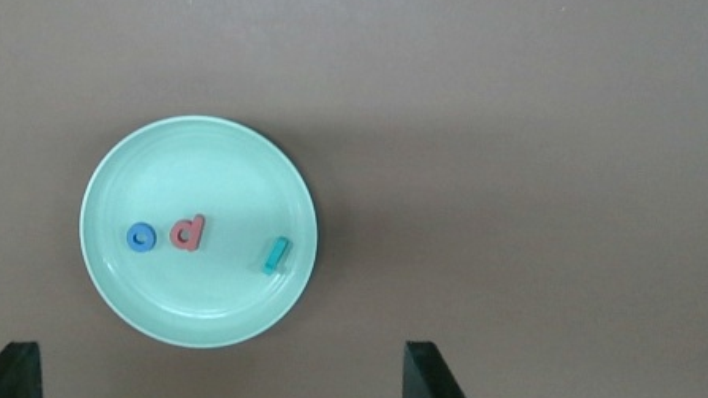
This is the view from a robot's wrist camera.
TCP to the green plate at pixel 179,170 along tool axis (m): 0.361
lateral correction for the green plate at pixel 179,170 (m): 0.061 to the left
